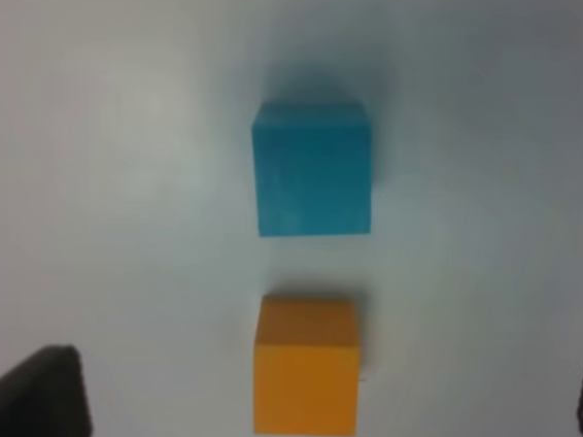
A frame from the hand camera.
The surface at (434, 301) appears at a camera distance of 27.7 centimetres.
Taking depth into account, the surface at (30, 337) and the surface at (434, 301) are 17.9 centimetres apart.
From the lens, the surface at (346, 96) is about 24.9 centimetres away.
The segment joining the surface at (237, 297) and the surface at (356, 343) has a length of 6.2 centimetres.
